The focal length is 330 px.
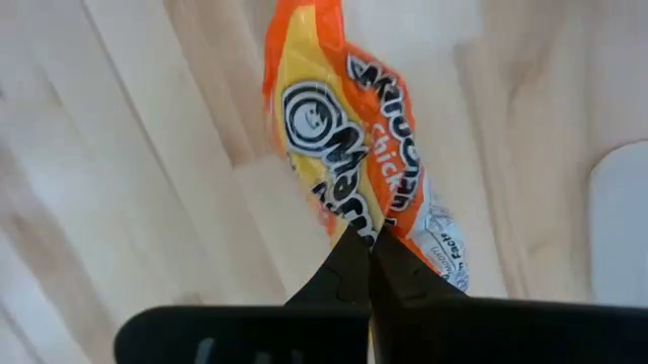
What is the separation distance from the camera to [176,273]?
0.237 m

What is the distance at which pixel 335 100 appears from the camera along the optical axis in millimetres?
91

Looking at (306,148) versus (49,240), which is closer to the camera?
(306,148)

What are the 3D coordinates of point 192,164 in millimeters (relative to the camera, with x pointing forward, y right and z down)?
(213, -89, -13)

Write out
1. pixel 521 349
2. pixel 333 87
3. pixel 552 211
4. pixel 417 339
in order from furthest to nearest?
1. pixel 552 211
2. pixel 333 87
3. pixel 417 339
4. pixel 521 349

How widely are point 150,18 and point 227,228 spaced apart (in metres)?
0.137

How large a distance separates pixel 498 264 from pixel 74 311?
0.319 m

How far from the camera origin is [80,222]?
8.90 inches

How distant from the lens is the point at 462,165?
0.212m

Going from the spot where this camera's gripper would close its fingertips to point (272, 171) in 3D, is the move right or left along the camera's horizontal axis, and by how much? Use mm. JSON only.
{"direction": "left", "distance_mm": 47}

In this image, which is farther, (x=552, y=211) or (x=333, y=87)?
(x=552, y=211)

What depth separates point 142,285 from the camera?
0.240 m

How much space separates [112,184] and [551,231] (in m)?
0.301

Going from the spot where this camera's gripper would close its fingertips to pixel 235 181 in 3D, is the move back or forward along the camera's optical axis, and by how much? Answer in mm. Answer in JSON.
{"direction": "forward", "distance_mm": 107}

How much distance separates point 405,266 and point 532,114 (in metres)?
0.179

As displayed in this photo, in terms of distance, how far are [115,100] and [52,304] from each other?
0.169 meters

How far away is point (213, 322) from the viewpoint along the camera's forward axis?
3.4 cm

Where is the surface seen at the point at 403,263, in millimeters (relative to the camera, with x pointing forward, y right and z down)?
(76, 18, 19)

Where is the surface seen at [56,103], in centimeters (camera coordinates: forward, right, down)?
(20.3, -17.1, -5.0)

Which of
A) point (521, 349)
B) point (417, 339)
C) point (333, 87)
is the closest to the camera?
point (521, 349)

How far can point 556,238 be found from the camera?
22.6 cm

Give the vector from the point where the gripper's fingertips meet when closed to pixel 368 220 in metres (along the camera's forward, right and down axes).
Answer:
(-0.017, 0.001, -0.008)

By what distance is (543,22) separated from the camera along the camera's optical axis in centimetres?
18.7

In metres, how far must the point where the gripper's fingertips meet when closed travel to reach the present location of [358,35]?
0.133

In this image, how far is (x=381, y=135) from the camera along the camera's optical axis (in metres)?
0.092

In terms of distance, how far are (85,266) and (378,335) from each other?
0.246 meters

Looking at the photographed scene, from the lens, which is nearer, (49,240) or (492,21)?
(492,21)
